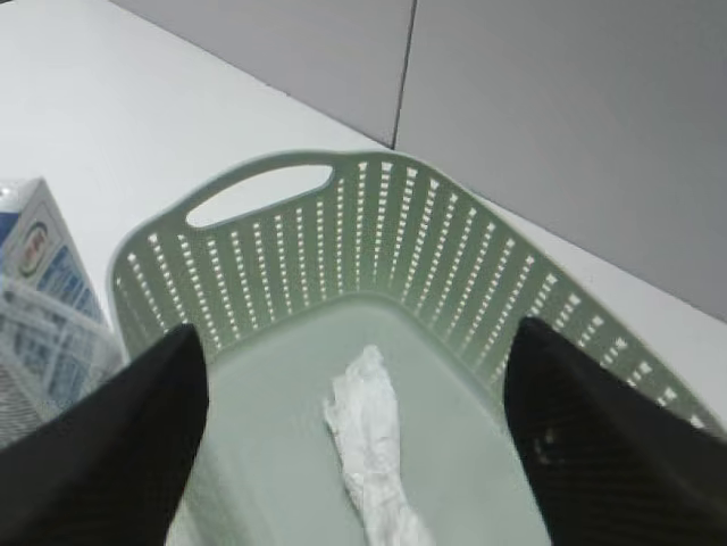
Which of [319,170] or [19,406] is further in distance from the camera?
[319,170]

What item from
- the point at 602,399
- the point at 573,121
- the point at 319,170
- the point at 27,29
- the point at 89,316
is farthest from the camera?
the point at 27,29

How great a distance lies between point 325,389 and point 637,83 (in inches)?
8.10

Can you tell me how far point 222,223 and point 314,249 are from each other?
0.050 m

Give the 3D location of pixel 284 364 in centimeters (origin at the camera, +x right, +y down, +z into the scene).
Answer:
(-3.8, 5.2, 26.0)

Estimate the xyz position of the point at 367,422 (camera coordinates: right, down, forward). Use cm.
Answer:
(0.1, 7.3, 24.0)

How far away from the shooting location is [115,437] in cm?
7.9

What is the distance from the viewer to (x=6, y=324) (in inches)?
7.25

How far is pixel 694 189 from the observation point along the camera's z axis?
0.280m

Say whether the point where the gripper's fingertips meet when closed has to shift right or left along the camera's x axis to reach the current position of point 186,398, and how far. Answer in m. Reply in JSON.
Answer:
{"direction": "left", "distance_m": 0.033}

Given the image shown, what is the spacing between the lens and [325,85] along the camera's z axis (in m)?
0.393

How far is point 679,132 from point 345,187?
164mm

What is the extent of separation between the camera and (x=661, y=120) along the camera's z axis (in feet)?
0.889

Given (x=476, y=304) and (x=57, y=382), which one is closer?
(x=57, y=382)

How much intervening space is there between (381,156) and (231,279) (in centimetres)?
8.4

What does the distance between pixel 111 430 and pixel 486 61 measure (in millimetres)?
283

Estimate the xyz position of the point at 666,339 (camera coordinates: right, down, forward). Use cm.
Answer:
(15.3, 4.4, 28.6)

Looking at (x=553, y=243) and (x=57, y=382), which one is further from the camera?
(x=553, y=243)

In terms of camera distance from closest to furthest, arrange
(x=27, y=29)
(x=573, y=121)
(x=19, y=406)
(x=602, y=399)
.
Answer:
(x=602, y=399), (x=19, y=406), (x=573, y=121), (x=27, y=29)

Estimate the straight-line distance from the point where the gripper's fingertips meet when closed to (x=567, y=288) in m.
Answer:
0.124

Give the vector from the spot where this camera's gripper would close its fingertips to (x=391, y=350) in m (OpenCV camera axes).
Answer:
(0.013, 0.022, 0.147)

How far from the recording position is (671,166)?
28.1cm

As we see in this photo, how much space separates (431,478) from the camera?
22.8cm

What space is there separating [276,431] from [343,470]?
0.033m

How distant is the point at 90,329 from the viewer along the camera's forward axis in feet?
0.769

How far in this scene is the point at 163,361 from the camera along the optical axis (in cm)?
10.0

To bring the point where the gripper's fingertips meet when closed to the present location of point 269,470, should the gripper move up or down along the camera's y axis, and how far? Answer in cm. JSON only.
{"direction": "down", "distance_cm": 6.3}
